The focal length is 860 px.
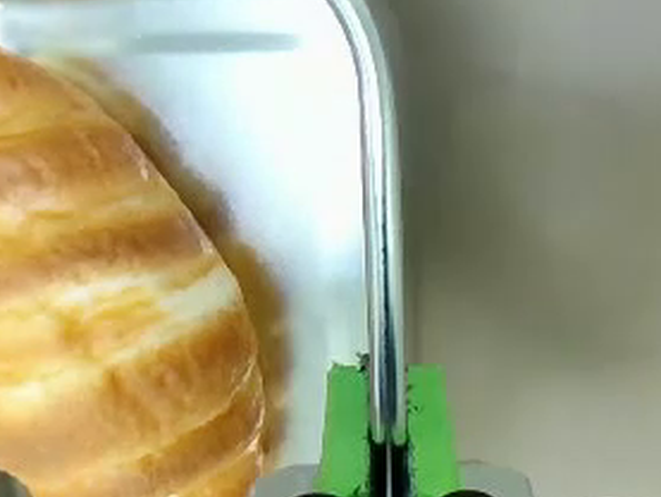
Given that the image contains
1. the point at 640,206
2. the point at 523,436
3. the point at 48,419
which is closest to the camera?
the point at 48,419

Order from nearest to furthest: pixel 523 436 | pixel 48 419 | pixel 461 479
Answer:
pixel 461 479, pixel 48 419, pixel 523 436

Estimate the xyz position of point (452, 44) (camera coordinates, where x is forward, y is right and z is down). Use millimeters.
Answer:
(191, 28, -46)

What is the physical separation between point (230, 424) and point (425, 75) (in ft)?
0.298

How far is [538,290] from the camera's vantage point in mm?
205

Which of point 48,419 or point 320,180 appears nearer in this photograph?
point 48,419

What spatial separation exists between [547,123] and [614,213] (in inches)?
1.06

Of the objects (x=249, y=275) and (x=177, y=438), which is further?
(x=249, y=275)

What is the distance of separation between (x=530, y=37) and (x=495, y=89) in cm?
1.5

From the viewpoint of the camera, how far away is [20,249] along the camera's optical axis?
0.566ft

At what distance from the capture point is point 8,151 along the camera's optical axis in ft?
0.566

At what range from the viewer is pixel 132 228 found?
0.179 meters

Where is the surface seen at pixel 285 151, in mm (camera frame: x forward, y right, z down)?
(197, -10, -22)

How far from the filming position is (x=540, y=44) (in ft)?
0.612

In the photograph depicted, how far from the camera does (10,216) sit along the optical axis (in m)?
0.172

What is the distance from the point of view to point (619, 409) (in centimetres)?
21.0

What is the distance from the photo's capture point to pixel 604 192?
194 mm

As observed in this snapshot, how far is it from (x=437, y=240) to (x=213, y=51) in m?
0.069

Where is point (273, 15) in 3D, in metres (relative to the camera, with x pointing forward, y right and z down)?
(0.185, -0.013, -0.051)

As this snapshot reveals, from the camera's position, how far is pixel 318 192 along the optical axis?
0.199 meters

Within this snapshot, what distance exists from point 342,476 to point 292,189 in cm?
8.6

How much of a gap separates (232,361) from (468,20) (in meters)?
0.093

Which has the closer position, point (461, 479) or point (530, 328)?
point (461, 479)
